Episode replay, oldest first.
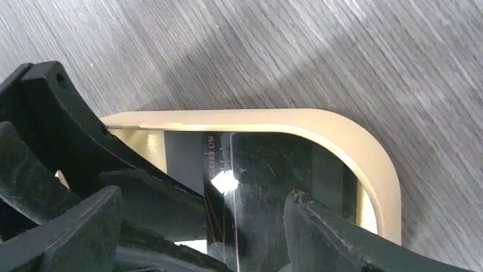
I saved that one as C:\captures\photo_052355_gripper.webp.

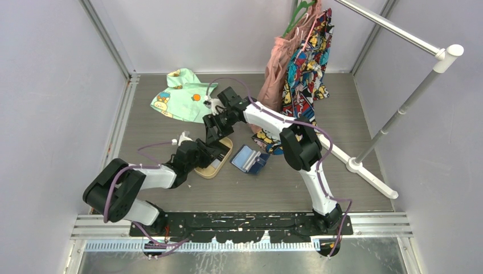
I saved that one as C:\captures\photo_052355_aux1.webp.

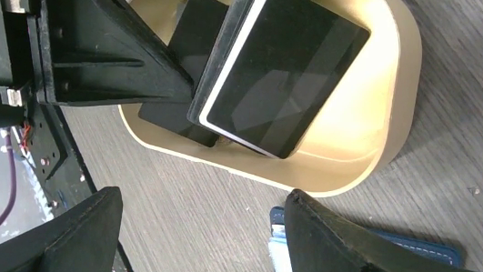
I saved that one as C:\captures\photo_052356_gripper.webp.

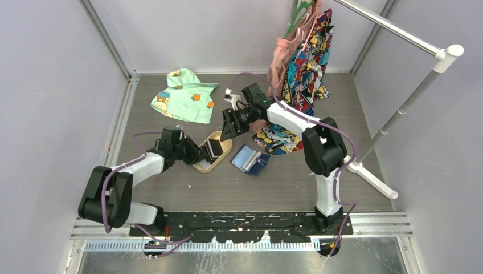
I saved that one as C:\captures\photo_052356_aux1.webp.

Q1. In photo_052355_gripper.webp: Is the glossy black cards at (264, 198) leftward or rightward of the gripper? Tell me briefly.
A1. Right, I think.

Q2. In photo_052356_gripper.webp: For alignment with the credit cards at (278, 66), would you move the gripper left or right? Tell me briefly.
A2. Should be right.

